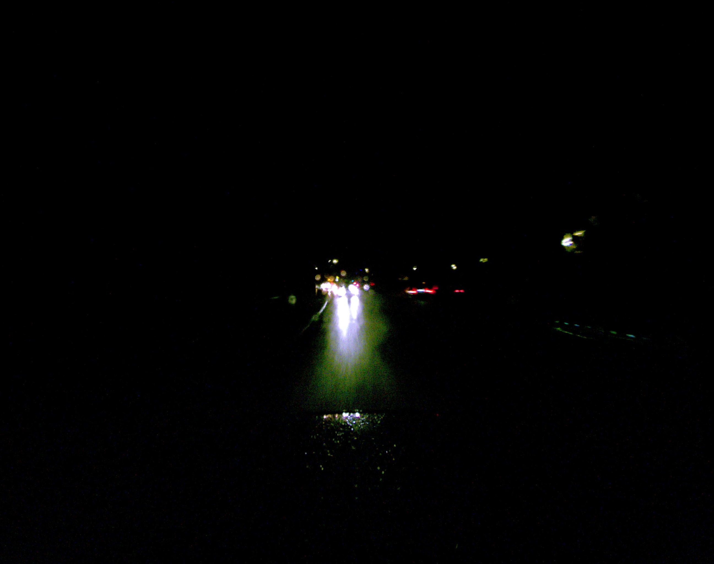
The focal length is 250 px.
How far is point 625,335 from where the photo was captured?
7.11 metres

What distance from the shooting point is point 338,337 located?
25.4 ft

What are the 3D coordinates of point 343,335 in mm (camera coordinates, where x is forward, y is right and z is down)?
(8113, -471, 1620)

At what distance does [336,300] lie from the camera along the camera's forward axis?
23.8m

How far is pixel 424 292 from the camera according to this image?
59.3 ft

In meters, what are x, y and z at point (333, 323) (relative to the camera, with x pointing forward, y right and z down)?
(10.59, -1.04, 1.63)

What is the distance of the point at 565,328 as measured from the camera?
8.15 metres

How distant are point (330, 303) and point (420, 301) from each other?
7.34 meters

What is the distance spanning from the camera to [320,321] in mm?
11121

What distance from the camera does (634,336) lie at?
267 inches

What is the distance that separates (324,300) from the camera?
22017mm

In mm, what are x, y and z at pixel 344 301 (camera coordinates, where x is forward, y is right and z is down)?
(22655, -1290, 1468)

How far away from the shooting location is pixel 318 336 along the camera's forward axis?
26.4ft

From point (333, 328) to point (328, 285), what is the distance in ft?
201
